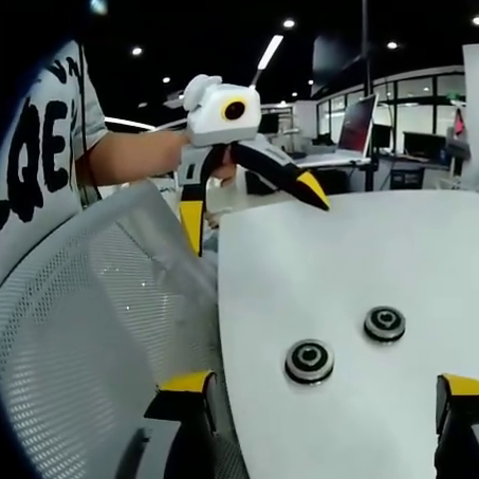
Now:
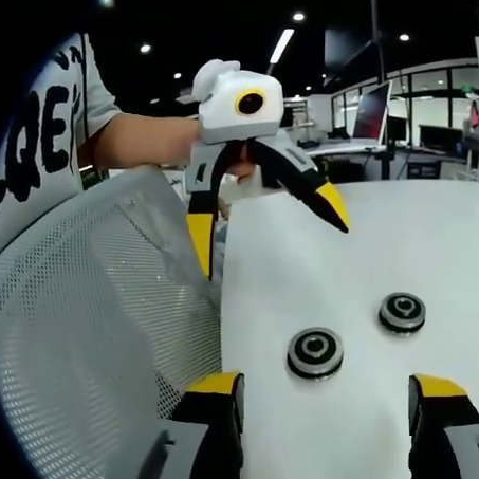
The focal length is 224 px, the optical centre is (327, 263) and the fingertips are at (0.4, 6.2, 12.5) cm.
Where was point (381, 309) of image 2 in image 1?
[365, 321]
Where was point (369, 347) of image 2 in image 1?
[356, 356]
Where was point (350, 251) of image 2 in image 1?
[334, 262]
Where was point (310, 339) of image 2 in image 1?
[305, 350]
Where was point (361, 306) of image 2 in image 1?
[347, 317]
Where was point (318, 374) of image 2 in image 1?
[313, 380]
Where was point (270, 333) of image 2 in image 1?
[266, 344]
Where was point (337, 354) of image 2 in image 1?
[329, 362]
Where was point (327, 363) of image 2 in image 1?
[321, 370]
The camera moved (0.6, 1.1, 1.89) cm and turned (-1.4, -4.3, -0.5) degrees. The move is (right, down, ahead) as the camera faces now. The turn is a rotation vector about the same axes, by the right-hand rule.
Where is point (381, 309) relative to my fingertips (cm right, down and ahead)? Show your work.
In image 1: (365, 321)
Lens distortion: small
Without the rotation = (365, 321) rotated by (1.4, 4.3, 0.5) degrees = (382, 316)
Disparity in y = 316 - 309 = 7 px, too small to triangulate
Depth ≈ 19.1 cm
Right of the camera ≈ 4.8 cm
Down from the camera ≈ 4.0 cm
From the fingertips = (right, down, depth) - fingertips = (4.8, 4.0, 19.1) - (0.4, 6.2, 12.5) = (4.4, -2.2, 6.6) cm
Between the fingers? no
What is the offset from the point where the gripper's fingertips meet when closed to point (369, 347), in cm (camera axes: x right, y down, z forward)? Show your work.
In image 1: (356, 356)
Lens distortion: small
Without the rotation = (356, 356) rotated by (1.4, 4.3, 0.5) degrees = (372, 351)
Disparity in y = 351 - 347 = 4 px, too small to triangulate
Depth ≈ 17.6 cm
Right of the camera ≈ 3.5 cm
Down from the camera ≈ 7.0 cm
From the fingertips = (right, down, depth) - fingertips = (3.5, 7.0, 17.6) - (0.4, 6.2, 12.5) = (3.1, 0.8, 5.1) cm
Between the fingers? no
